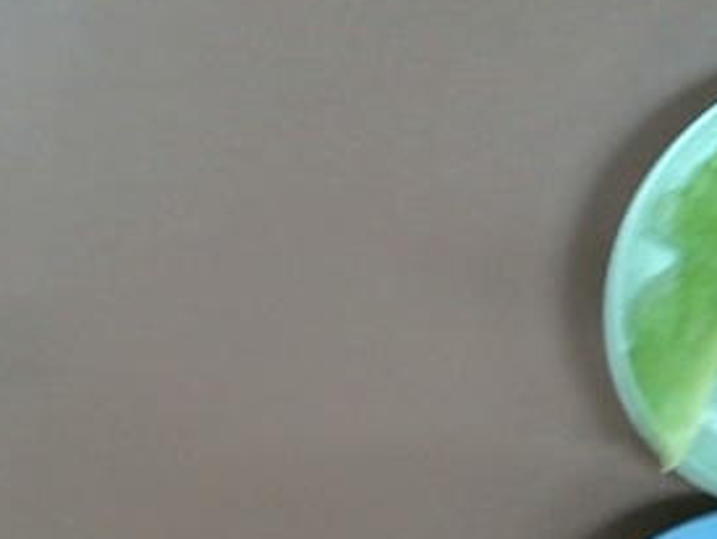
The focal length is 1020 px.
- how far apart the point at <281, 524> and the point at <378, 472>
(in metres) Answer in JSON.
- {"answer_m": 0.05}
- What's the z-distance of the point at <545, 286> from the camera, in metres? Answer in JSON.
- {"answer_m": 0.47}
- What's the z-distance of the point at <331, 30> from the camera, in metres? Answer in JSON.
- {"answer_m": 0.45}
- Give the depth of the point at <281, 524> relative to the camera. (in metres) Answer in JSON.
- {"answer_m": 0.48}
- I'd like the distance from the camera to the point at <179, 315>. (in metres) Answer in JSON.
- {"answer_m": 0.46}
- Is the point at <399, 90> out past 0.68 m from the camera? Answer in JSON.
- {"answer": false}
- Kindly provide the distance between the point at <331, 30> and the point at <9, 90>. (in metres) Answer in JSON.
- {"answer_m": 0.14}
